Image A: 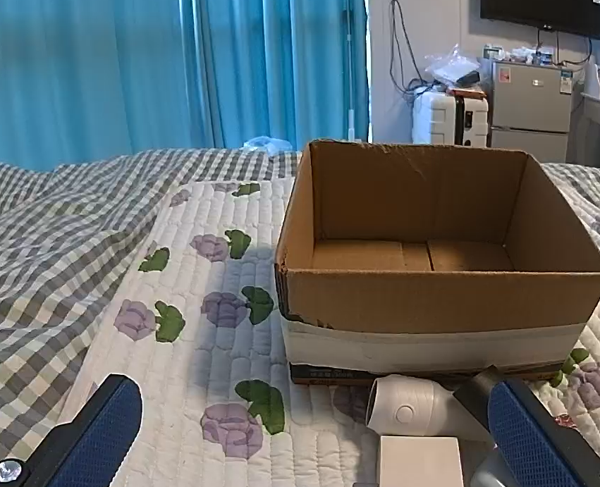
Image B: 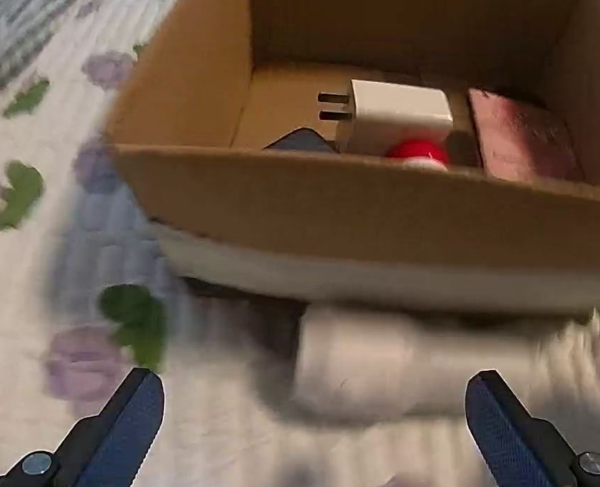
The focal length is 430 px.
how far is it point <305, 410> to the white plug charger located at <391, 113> 14.0 centimetres.
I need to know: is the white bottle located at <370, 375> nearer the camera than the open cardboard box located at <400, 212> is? No.
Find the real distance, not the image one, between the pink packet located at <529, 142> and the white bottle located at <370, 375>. 15.9 centimetres.
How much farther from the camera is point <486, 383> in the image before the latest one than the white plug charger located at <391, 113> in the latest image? 4.9 centimetres.
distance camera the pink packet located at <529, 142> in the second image 21.3 centimetres.
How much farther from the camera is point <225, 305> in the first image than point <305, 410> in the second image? 19.2 centimetres.
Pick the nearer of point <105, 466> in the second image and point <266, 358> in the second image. Point <105, 466> in the second image.
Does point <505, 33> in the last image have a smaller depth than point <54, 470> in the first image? No.
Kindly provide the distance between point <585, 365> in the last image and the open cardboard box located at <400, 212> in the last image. 15.1 centimetres.
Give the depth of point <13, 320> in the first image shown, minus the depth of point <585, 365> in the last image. 5.5 centimetres.
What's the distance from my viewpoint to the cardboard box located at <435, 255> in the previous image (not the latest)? 41.2 centimetres.
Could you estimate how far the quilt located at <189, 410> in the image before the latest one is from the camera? 26.3 centimetres.
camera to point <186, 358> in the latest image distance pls 17.9 centimetres.
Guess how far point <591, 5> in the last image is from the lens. 18.8 centimetres.
